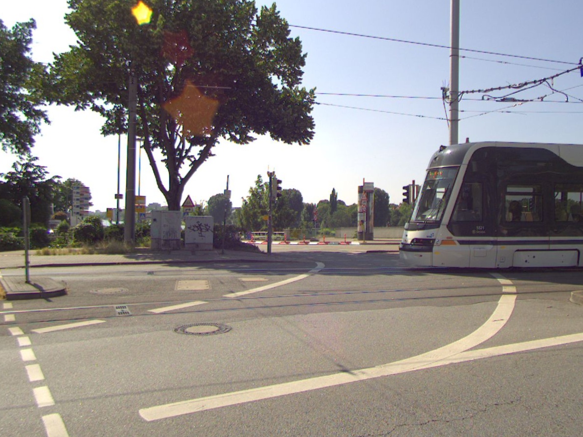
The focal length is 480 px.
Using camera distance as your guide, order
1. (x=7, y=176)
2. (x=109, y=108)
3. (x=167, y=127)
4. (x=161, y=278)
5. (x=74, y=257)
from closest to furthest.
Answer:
1. (x=161, y=278)
2. (x=74, y=257)
3. (x=167, y=127)
4. (x=109, y=108)
5. (x=7, y=176)

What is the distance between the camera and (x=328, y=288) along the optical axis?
9.73 meters

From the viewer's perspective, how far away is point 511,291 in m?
9.47

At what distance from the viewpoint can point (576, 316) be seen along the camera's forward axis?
23.7 feet

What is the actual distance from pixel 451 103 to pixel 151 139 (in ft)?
49.6

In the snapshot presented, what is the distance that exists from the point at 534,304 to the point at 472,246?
225 inches

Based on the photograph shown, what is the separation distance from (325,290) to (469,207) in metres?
6.44

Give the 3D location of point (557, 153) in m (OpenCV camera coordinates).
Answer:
(7.61, -1.80, 14.13)

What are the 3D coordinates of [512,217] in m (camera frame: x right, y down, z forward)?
(6.22, -0.03, 13.85)

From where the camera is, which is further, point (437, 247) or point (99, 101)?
point (99, 101)

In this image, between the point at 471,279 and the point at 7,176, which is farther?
the point at 7,176

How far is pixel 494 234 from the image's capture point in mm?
13874

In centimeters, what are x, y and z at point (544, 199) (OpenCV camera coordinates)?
(854, -63, 1671)

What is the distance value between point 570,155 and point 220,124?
17280 mm

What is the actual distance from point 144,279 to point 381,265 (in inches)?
271

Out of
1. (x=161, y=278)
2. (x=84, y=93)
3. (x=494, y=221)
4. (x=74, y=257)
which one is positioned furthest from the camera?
(x=84, y=93)

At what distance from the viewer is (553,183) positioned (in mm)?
14194

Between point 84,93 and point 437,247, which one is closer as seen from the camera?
point 437,247

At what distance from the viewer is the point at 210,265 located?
13.7 metres

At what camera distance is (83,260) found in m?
14.7

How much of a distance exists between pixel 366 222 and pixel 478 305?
36611mm

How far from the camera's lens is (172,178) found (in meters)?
24.8

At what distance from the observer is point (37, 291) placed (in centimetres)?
874
